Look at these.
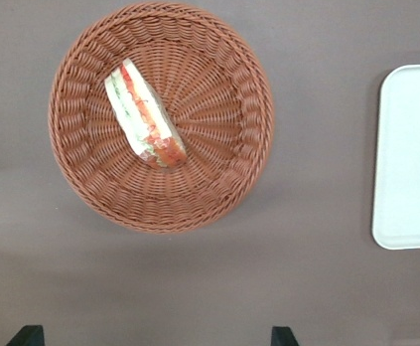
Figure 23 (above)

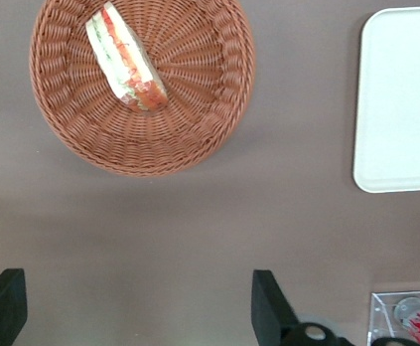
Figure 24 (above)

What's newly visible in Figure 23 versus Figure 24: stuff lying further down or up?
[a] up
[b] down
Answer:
[a] up
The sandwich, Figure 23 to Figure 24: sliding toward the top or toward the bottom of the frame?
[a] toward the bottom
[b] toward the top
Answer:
[b] toward the top
